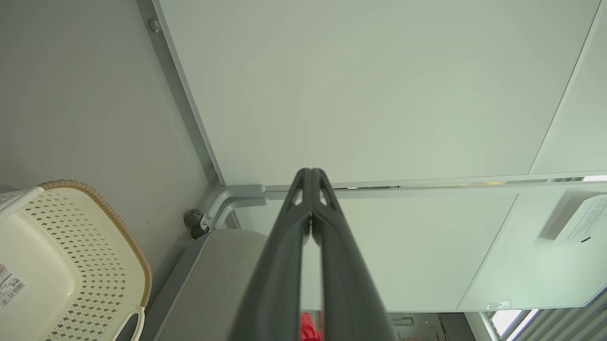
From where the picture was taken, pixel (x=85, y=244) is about 40.6 centimeters away.
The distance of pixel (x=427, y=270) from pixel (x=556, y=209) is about 61.5 centimeters.
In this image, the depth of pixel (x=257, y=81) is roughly 71.1 centimeters.
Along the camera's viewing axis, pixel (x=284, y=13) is 60.6 centimeters out.
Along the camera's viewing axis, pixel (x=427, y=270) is 119.1 centimeters out.
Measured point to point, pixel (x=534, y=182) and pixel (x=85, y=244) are 136.4 centimeters apart.
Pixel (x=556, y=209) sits 91.3 centimeters from the camera.
